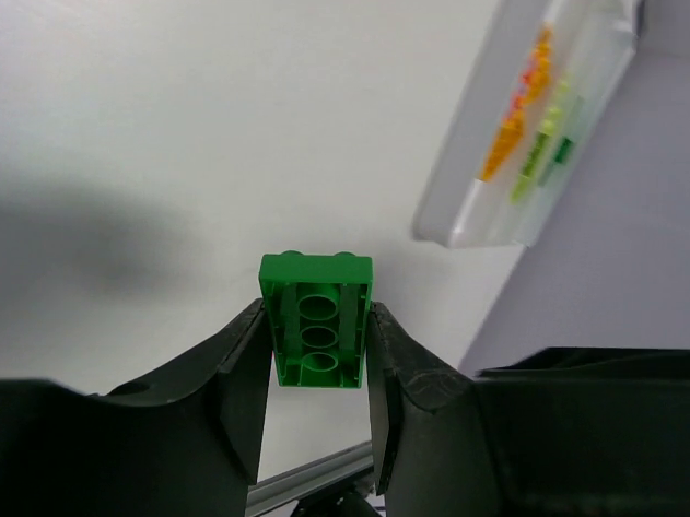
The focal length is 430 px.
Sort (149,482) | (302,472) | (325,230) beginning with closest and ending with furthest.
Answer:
(149,482), (325,230), (302,472)

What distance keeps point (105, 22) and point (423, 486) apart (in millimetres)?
180

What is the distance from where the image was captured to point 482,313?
0.689 metres

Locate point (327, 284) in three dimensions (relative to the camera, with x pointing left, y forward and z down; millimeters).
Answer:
(5, 129, 8)

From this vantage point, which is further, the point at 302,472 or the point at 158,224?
the point at 302,472

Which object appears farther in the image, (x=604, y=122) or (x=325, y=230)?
(x=604, y=122)

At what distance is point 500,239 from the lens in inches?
19.57

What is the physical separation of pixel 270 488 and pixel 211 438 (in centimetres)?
40.4

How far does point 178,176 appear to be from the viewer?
20.2cm

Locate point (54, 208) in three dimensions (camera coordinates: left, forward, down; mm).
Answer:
(117, 168, -20)

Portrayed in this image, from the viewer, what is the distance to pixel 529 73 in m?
0.347

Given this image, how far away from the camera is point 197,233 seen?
0.735 feet

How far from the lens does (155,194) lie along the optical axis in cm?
19.7

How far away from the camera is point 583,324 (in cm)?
69.4

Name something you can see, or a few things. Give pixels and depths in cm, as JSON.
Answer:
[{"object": "lego", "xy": [317, 320], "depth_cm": 13.7}, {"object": "white tray", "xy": [518, 138], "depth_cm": 40.8}]

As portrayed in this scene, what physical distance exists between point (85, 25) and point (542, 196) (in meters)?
0.530

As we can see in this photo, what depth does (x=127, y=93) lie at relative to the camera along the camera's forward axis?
0.555 ft

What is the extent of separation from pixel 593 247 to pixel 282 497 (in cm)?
59.8
